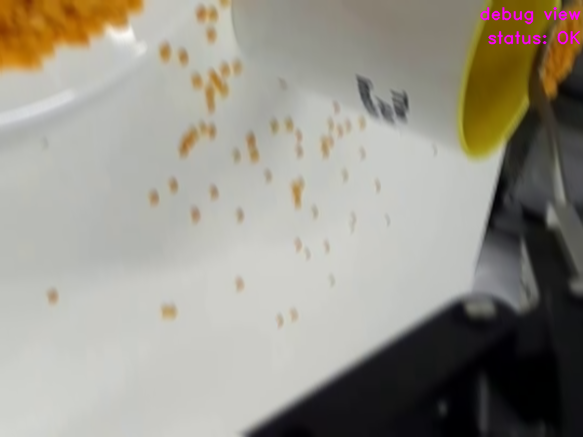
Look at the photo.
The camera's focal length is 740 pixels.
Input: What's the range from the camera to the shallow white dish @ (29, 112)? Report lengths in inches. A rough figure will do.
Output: 8in
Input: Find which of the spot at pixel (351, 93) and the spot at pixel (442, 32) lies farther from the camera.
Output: The spot at pixel (351, 93)
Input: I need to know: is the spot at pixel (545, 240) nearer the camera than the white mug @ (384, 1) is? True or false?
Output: True
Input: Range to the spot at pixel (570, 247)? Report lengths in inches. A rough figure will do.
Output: 5in
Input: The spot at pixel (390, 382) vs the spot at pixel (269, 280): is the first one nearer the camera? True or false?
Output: True
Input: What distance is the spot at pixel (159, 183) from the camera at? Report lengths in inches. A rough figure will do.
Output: 11in
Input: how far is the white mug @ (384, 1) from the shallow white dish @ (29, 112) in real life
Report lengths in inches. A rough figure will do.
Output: 4in
